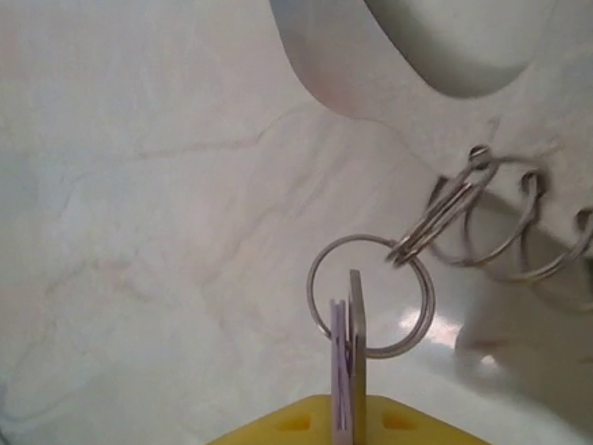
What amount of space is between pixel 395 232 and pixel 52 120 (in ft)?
0.58

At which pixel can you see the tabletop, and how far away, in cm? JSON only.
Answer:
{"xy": [114, 170], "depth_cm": 19.8}

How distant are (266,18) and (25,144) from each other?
0.18 meters

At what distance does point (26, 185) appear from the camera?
27.0 cm

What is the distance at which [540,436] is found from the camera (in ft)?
0.31

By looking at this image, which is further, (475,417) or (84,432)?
(84,432)

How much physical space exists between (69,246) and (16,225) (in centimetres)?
7.0

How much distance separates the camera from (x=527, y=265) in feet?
0.29

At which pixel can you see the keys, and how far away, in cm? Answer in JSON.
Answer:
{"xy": [346, 353], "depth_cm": 7.3}

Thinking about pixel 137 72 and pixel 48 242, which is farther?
pixel 48 242

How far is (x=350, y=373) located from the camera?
7.1 cm

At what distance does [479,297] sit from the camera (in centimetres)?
9.8

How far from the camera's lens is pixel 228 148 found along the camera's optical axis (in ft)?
0.48

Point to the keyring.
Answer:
(422, 229)

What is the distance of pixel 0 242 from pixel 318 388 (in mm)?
258

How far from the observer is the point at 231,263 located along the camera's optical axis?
0.511 feet

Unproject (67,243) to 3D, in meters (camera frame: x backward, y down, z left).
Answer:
(-0.246, 0.009, 0.102)

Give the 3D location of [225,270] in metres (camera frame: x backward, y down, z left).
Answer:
(-0.158, 0.014, 0.020)

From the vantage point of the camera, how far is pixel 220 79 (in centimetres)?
14.3

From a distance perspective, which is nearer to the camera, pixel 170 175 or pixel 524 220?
pixel 524 220

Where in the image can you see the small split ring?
(314, 292)
